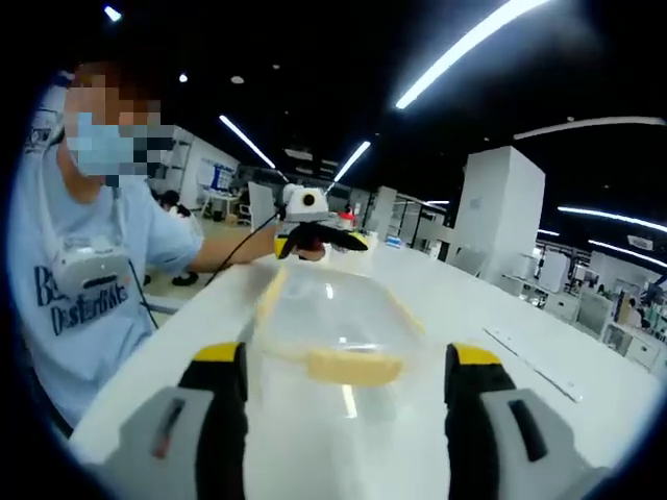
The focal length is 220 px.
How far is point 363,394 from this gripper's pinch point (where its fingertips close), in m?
0.106

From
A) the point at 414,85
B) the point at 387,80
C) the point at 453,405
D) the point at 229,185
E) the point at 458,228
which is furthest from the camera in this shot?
the point at 229,185

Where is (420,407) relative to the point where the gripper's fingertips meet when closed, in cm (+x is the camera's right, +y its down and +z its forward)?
(6.5, 10.4, 4.5)

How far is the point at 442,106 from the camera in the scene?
2384 millimetres

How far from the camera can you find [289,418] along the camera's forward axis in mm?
137

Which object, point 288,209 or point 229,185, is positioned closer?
point 288,209

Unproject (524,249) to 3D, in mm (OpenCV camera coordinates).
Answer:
(2734, -38, 2526)

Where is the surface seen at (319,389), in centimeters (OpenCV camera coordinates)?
(-2.6, 13.4, 18.3)

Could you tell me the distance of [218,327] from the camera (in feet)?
0.742

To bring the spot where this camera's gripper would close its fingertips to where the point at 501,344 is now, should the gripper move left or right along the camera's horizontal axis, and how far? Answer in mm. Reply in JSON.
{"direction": "right", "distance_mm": 305}

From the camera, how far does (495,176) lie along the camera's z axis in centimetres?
256.0

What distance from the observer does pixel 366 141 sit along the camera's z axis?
13.914 ft

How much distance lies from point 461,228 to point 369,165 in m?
3.179

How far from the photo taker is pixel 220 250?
44.3 cm

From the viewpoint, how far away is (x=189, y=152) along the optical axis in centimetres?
394.7

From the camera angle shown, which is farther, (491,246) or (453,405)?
(491,246)

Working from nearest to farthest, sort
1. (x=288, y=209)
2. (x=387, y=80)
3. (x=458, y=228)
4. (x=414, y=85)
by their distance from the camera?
1. (x=288, y=209)
2. (x=414, y=85)
3. (x=387, y=80)
4. (x=458, y=228)

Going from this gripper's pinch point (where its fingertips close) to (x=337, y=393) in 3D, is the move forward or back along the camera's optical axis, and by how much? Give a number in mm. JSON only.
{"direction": "forward", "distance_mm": 55}

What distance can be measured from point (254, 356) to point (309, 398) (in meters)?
0.076

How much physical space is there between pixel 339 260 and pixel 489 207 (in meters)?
2.906

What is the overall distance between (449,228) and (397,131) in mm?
2015

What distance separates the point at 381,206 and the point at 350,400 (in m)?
6.594

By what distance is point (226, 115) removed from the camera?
140.80 inches

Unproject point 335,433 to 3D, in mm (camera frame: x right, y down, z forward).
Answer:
(-9, 147, 131)

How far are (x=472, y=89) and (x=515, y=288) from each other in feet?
8.766

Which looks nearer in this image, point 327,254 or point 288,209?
point 288,209

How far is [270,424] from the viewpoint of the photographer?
125 mm
